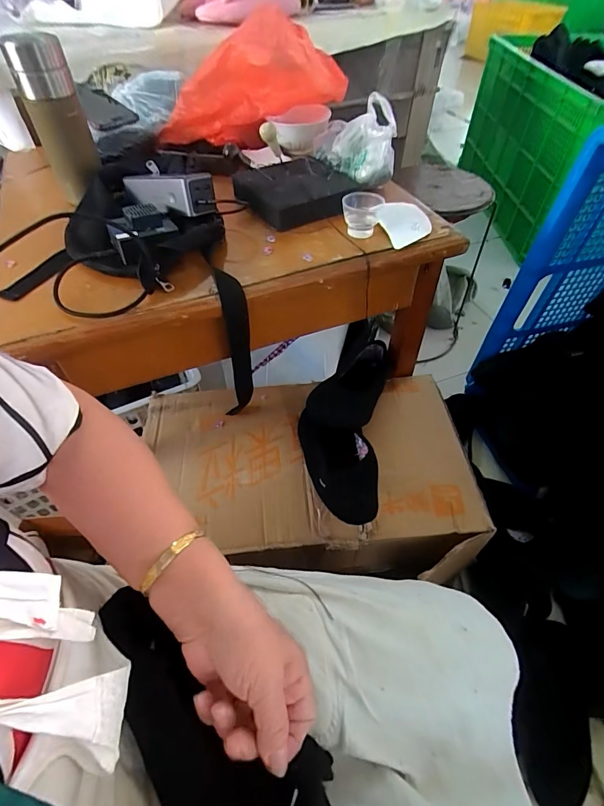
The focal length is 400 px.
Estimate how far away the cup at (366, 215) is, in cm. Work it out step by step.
Endpoints: (363, 191), (363, 239)
Physical size ≈ 6.7 cm
Size in pixels = 239 − 191 = 48 px
Depth = focal length × physical size ÷ size in pixels = 400 × 6.7 ÷ 48 = 55.8 cm
